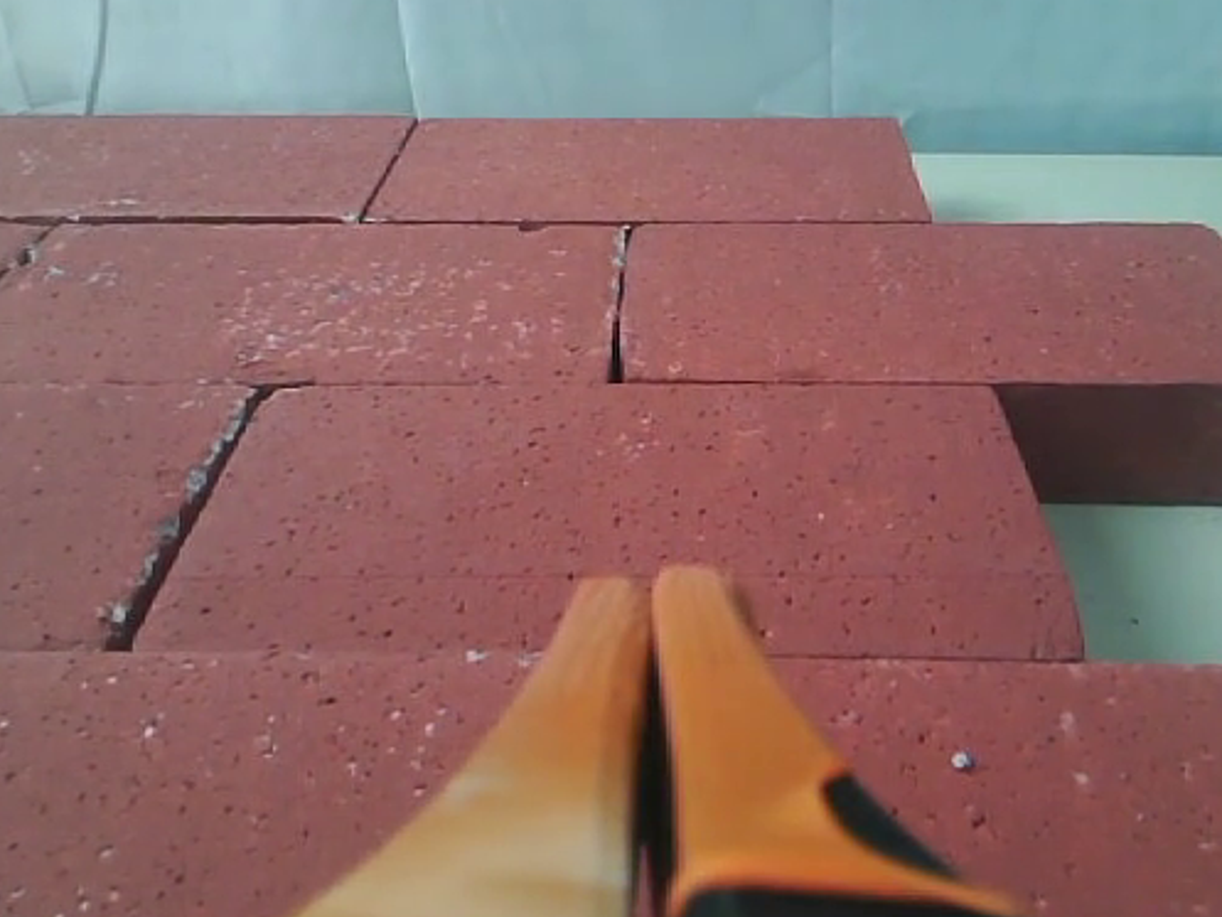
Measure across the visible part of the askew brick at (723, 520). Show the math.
Actual size ≈ 23.5 cm
Edge pixels: (203, 516), (1044, 523)
Size in the image = √((1044 - 203)² + (523 - 516)²) = 841 px
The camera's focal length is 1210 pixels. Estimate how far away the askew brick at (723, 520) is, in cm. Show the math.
Distance from the camera = focal length × actual size / size in the image = 1210 × 23.5 / 841 = 33.8 cm
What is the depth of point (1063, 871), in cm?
23.9
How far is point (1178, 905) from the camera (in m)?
0.23
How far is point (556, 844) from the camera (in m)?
0.07
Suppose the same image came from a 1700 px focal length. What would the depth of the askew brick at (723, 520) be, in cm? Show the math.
Distance from the camera = focal length × actual size / size in the image = 1700 × 23.5 / 841 = 47.5 cm
